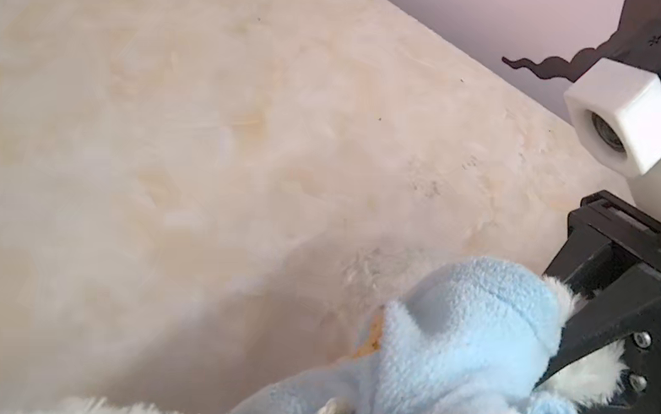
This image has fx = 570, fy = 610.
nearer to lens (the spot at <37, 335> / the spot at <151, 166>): the spot at <37, 335>
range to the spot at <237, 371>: 0.335 meters
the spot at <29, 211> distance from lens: 0.383 meters
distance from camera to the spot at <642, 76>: 0.165 meters
